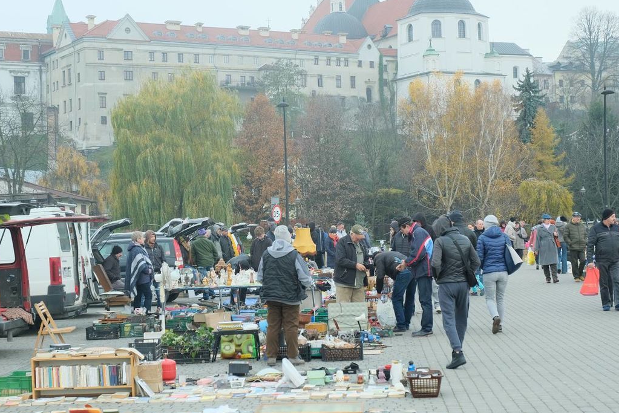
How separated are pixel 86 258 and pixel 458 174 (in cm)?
5339

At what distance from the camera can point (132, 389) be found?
33.0ft

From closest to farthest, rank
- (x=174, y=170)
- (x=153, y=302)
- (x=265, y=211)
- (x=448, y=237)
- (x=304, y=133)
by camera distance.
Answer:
1. (x=448, y=237)
2. (x=153, y=302)
3. (x=174, y=170)
4. (x=265, y=211)
5. (x=304, y=133)

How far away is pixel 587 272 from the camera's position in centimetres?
1956

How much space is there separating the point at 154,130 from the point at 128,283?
106 ft

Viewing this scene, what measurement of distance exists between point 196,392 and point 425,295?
5738mm

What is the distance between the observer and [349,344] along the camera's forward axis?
1234 cm

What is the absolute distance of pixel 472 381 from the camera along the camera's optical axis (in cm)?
1038

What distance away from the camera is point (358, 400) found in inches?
367

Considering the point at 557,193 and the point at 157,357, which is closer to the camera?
the point at 157,357

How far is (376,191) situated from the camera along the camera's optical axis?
238 feet

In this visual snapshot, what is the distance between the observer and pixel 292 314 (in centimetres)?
1202

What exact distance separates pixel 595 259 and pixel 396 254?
5.00m

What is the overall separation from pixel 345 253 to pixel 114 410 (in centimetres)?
706

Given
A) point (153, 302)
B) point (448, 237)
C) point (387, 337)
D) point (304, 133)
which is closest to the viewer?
point (448, 237)

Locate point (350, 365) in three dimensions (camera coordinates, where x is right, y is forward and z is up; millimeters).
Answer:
(486, 11146, -1910)

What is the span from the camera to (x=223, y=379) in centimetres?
1043

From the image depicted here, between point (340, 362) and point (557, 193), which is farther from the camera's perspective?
point (557, 193)

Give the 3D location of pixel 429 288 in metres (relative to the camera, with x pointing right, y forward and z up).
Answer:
(1.91, 14.77, -1.31)

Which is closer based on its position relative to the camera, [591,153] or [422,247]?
[422,247]

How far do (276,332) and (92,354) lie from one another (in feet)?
9.19

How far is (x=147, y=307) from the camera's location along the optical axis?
58.1 ft

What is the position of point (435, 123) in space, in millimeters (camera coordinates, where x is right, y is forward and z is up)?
(10197, 75259, 6767)
